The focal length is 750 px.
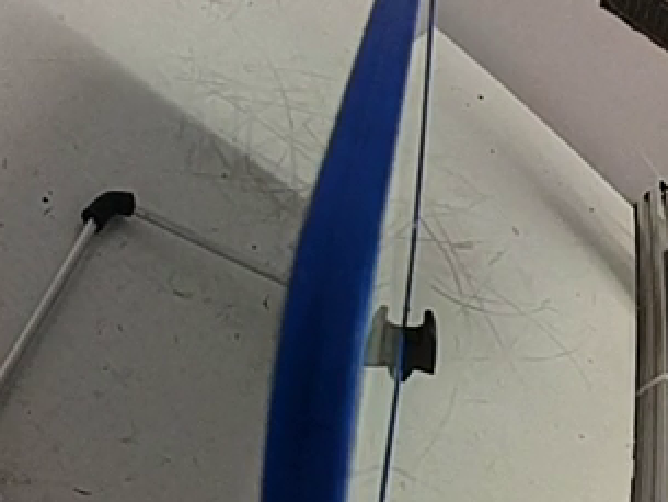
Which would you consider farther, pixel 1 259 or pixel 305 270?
pixel 1 259

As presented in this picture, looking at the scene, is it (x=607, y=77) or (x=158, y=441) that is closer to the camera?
(x=158, y=441)

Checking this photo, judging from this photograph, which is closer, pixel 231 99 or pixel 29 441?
pixel 29 441

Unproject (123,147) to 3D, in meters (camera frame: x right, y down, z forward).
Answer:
(-0.101, -0.050, 0.348)

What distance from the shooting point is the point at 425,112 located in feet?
1.840

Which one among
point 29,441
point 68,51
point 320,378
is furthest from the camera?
point 68,51

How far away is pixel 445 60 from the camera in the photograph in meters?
0.657

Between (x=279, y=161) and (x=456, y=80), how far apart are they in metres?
0.286

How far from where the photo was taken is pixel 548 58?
0.706m

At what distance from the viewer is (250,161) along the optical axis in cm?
39.8

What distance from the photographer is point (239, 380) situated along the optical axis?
301 millimetres

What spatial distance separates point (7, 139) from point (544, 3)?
545 millimetres

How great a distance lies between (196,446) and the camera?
0.884 feet

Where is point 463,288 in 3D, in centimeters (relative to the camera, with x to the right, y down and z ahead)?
(7.7, 2.2, 44.0)

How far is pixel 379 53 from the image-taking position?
0.078m

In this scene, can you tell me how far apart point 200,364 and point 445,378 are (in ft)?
0.464

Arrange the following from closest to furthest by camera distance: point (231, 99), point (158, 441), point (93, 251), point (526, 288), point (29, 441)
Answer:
point (29, 441), point (158, 441), point (93, 251), point (231, 99), point (526, 288)

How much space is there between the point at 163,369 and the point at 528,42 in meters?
0.557

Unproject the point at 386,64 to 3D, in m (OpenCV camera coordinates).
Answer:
(0.005, -0.019, 0.076)

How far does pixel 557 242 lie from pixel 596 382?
12.8 cm

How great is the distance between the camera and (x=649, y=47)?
67.0cm

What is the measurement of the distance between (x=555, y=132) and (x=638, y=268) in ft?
0.598

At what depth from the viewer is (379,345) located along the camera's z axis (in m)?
0.360
